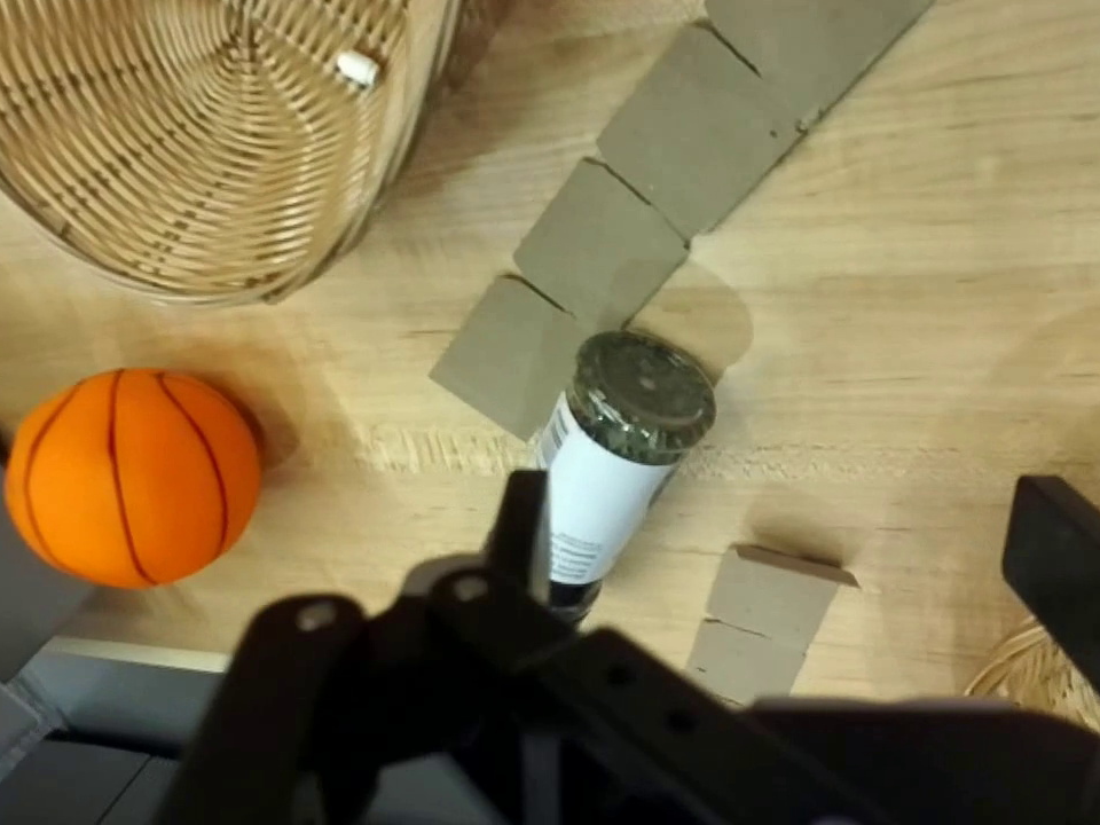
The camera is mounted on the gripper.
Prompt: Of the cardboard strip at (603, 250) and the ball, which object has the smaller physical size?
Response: the cardboard strip

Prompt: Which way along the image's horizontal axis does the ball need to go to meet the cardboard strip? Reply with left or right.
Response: right

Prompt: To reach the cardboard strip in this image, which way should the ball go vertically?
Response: up

